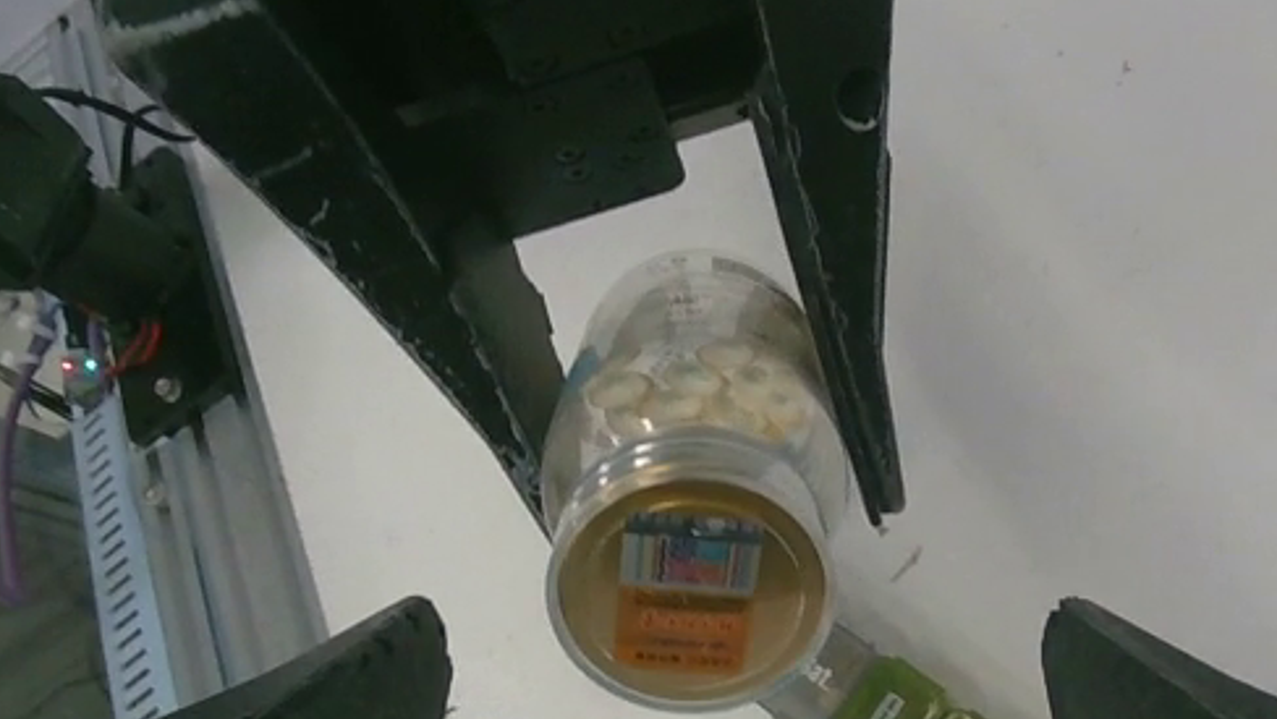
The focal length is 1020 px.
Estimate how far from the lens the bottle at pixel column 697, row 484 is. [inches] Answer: about 5.2 inches
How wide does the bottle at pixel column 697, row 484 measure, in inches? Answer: about 1.9 inches
